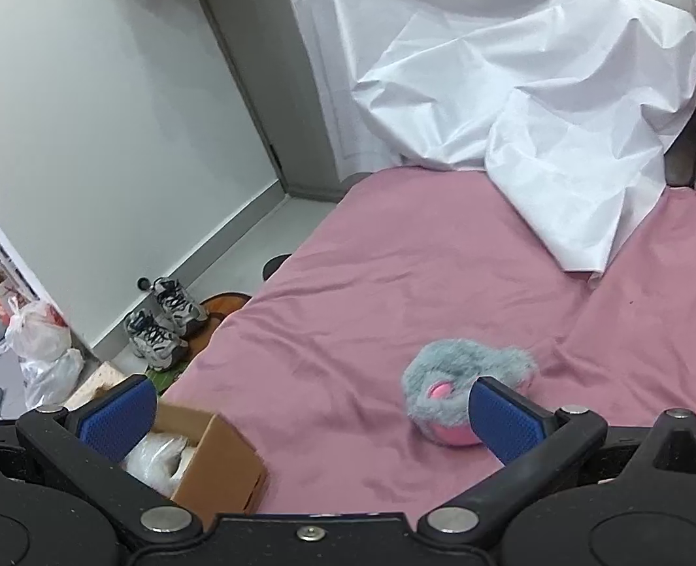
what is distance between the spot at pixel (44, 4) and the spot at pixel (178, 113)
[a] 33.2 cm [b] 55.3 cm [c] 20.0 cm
[b] 55.3 cm
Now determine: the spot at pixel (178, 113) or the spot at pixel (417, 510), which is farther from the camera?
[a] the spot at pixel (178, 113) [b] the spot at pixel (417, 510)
[a] the spot at pixel (178, 113)
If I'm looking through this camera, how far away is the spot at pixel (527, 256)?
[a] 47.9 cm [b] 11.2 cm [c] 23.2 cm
[a] 47.9 cm
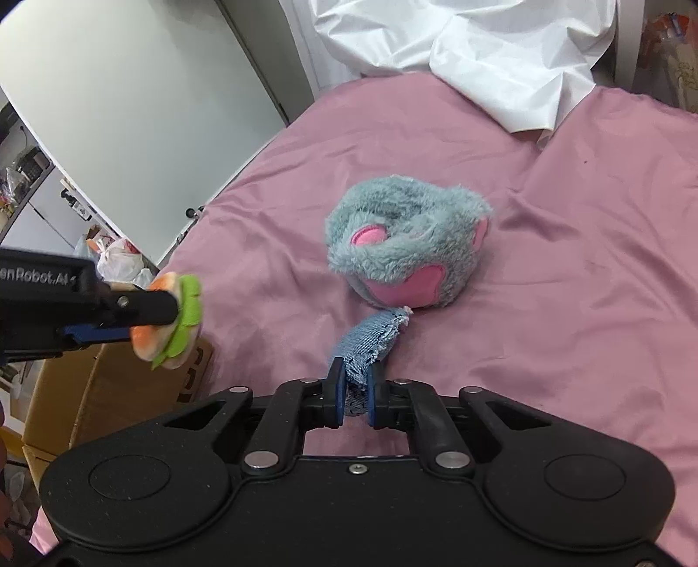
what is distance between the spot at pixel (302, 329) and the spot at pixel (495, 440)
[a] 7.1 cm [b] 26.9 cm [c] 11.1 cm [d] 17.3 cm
[d] 17.3 cm
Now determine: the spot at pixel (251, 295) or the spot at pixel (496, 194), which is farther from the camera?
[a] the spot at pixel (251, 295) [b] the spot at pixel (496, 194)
[a] the spot at pixel (251, 295)
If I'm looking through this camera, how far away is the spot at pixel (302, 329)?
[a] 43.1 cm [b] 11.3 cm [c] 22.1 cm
[c] 22.1 cm
